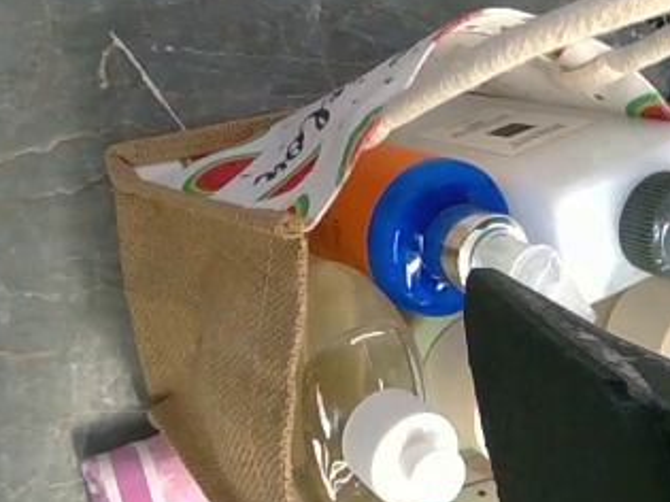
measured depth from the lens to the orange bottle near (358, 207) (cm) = 29
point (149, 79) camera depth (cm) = 37
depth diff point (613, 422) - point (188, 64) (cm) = -28
